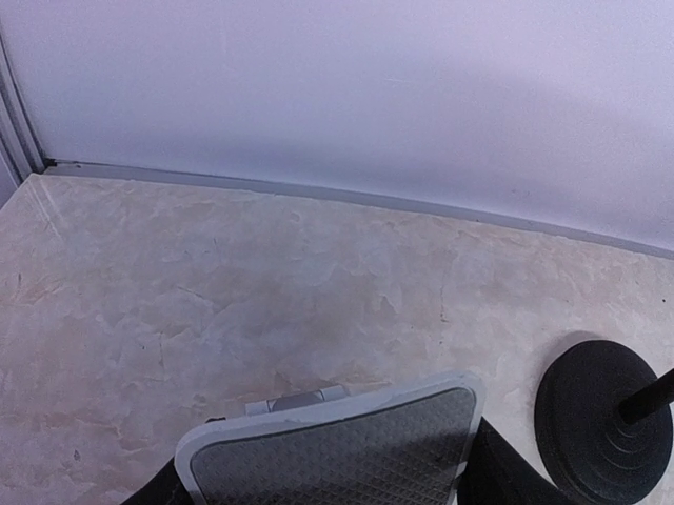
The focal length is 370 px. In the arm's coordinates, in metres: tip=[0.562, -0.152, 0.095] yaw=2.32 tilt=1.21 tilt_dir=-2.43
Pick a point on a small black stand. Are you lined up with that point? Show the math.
Small black stand: at (602, 420)
Spot straight below the gripper: (342, 436)
Error right in the image ≈ 0.155 m
Error up in the image ≈ 0.010 m
Image right, in the arm's axes = (cos(yaw), sin(yaw)) = (cos(2.32), sin(2.32)) = (-0.681, 0.732)
Image up, in the arm's axes = (-sin(yaw), cos(yaw)) = (-0.732, -0.681)
Move = error right × image right + error up × image up = 0.155 × (-0.681, 0.732) + 0.010 × (-0.732, -0.681) = (-0.113, 0.107) m
Target = tip + move = (0.562, -0.152) + (-0.113, 0.107) = (0.449, -0.045) m
Length of the move = √((-0.113)² + 0.107²) = 0.156 m
Lined up (within 0.02 m)? 0.156 ≥ 0.02, so no
